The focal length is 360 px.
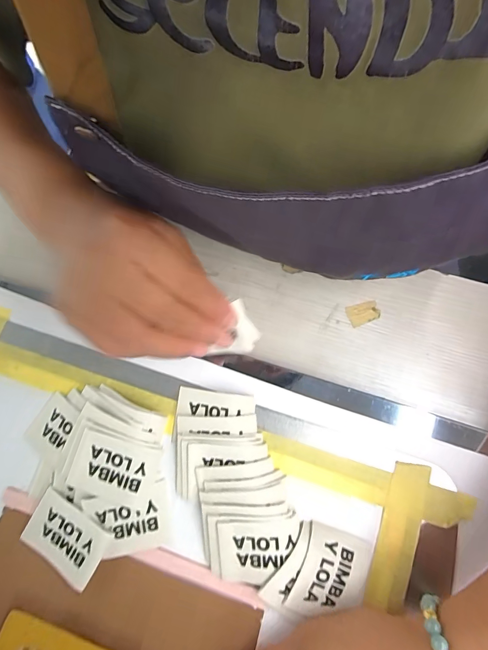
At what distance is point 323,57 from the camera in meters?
0.150

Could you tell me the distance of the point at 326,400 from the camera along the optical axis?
0.260 meters

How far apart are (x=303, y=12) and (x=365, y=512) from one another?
27.2 centimetres

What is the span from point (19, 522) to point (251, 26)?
325 mm

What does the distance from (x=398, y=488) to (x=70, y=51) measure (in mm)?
306

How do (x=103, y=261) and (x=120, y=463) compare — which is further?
(x=120, y=463)

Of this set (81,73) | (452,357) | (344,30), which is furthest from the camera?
(452,357)

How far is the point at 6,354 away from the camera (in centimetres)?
27.6

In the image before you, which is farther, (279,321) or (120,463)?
(279,321)

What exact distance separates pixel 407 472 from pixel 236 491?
117 mm

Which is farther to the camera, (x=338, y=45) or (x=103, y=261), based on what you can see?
(x=103, y=261)

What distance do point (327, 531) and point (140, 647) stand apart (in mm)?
142

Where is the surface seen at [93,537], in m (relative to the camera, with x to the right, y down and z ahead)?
(-0.100, 0.141, 0.237)

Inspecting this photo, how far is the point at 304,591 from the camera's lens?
223 mm

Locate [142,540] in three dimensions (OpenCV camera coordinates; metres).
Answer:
(-0.068, 0.145, 0.240)

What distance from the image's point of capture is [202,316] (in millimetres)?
206

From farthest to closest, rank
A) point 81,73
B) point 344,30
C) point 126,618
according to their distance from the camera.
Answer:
point 126,618, point 81,73, point 344,30

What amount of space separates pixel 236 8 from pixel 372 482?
0.271 meters

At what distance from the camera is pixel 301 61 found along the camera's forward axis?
0.506 feet

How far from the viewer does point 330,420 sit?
0.255 m

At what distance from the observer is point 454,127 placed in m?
0.144

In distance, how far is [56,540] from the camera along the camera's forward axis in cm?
24.1

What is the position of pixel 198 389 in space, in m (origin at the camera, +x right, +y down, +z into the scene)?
(-0.033, 0.047, 0.258)
